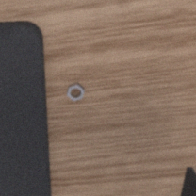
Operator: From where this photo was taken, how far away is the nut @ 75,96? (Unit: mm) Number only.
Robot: 252
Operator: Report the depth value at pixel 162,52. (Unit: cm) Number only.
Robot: 24.9
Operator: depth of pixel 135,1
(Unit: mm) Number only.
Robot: 234
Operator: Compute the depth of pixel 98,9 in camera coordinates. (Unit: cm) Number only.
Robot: 23.4
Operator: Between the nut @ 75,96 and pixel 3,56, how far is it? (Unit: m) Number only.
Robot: 0.052
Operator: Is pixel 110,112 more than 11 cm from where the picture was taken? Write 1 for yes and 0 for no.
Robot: 1
